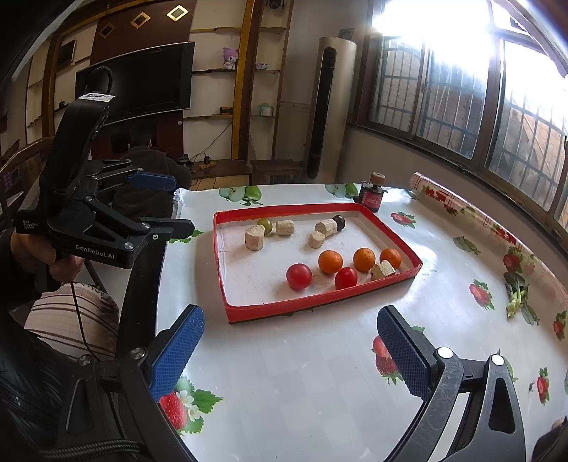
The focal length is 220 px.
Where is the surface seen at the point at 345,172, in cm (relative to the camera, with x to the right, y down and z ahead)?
(59.9, -77.0, 219.4)

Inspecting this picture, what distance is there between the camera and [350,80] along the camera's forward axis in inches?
60.66

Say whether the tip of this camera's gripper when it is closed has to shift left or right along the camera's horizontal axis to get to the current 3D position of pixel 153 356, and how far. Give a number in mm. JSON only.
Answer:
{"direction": "left", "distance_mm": 53}

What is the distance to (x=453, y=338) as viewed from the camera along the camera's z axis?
8.71 inches

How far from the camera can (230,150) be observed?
2.038 metres

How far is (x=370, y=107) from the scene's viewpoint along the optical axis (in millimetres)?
1827

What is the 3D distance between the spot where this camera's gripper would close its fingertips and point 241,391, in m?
0.115

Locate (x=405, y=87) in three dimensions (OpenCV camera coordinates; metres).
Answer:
(1.078, -1.464, 1.436)

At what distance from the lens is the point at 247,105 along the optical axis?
68.25 inches

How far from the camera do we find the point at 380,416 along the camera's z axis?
0.149m

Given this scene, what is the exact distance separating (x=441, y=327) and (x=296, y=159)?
7.403 feet

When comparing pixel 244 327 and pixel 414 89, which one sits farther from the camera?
pixel 414 89

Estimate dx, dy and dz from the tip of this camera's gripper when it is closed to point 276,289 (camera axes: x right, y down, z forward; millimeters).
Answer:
(-19, 20, 143)

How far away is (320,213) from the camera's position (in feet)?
1.396

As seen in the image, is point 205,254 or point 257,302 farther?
point 205,254

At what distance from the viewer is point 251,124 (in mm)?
1879

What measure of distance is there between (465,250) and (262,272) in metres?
0.491

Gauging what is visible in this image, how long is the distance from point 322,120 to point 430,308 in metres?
1.937

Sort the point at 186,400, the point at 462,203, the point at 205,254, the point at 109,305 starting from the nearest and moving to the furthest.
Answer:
the point at 186,400 < the point at 205,254 < the point at 109,305 < the point at 462,203

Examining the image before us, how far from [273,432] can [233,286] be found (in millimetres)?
180

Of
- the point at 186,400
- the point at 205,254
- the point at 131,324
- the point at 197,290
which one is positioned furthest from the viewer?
the point at 205,254

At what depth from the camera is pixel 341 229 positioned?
39.6cm

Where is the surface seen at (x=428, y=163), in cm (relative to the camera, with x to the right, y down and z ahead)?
(100.1, -58.7, 126.6)

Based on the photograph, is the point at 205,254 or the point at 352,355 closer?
the point at 352,355

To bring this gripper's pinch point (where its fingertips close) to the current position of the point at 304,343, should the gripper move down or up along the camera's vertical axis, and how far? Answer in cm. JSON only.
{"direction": "down", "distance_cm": 6.9}

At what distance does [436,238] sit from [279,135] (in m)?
1.982

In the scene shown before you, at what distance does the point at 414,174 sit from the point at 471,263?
33.8 centimetres
